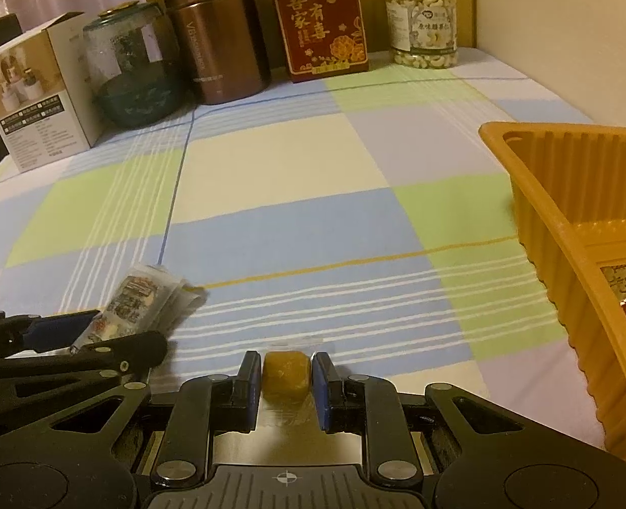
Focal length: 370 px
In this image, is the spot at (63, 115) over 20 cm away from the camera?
yes
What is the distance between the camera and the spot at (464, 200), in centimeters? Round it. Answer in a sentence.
The spot at (464, 200) lies at roughly 25 cm from the camera.
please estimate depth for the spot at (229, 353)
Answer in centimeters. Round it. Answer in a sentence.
The camera sees the spot at (229, 353) at a depth of 19 cm.
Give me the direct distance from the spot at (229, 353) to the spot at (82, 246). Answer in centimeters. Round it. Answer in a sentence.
A straight line from the spot at (229, 353) to the spot at (82, 246) would be 18 cm long.
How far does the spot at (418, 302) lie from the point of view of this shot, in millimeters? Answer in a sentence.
The spot at (418, 302) appears at a camera distance of 196 mm.
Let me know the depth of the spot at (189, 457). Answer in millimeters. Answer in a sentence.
The distance from the camera to the spot at (189, 457) is 58 mm.
